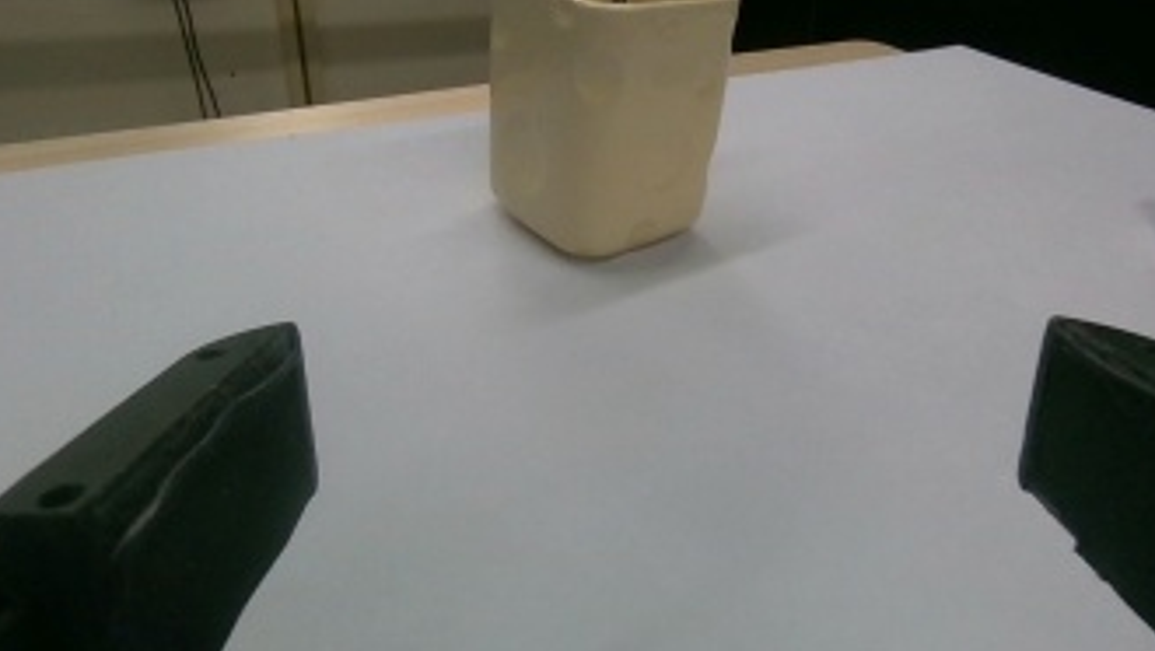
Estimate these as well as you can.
Ignore everything else; how wide is the cream-coloured square ceramic cup seen at (603, 68)? Roughly is fine.
The width across the cream-coloured square ceramic cup seen at (603, 68) works out to 96 mm.
How far does the camera sit from the cream-coloured square ceramic cup seen at (603, 68)? Roughly is fine.
Relative to the camera, the cream-coloured square ceramic cup seen at (603, 68) sits at a depth of 276 mm.
